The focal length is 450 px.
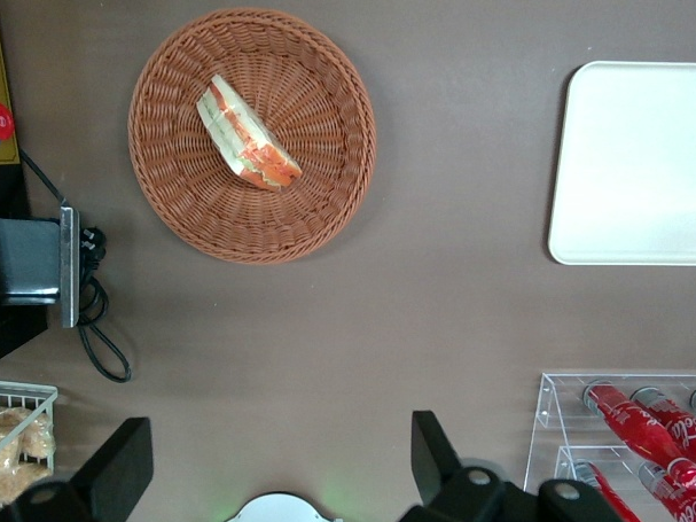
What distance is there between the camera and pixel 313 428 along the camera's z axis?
2.258 feet

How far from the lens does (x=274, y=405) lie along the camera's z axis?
0.676 m

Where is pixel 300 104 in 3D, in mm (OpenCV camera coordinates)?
(-59, -194, 554)

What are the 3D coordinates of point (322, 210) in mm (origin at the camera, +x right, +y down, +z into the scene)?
(-32, -65, 572)

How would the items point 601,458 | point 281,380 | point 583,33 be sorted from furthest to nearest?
point 601,458 > point 281,380 > point 583,33

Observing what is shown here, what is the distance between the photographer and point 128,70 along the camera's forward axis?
1.814 ft

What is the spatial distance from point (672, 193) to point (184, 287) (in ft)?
2.258

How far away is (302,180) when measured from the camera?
1.905 ft

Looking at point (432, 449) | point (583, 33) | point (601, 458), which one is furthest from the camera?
point (601, 458)

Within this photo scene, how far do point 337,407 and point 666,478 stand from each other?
1.436ft

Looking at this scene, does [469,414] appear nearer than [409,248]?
No

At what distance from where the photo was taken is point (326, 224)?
0.557m

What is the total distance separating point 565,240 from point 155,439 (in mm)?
681

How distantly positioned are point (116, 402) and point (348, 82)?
56.9 cm

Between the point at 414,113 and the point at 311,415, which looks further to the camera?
the point at 311,415

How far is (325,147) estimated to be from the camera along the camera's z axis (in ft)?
1.867

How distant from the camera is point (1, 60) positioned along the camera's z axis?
0.531 metres

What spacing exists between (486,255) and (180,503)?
2.045ft

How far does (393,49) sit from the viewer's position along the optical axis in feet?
1.816

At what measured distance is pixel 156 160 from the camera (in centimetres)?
54.8

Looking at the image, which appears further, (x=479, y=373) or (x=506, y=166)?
(x=479, y=373)

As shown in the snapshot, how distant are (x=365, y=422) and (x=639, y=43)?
2.096 feet

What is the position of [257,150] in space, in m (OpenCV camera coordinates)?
(-0.095, -0.115, 0.465)
